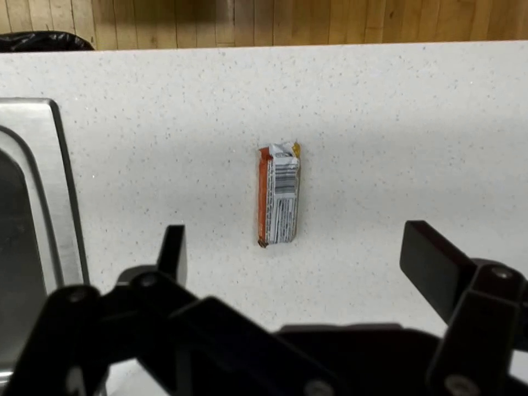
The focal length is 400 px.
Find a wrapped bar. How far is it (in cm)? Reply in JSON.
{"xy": [280, 192], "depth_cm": 43.0}
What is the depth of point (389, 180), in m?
0.468
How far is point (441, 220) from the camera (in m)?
0.493
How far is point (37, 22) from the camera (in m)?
1.270
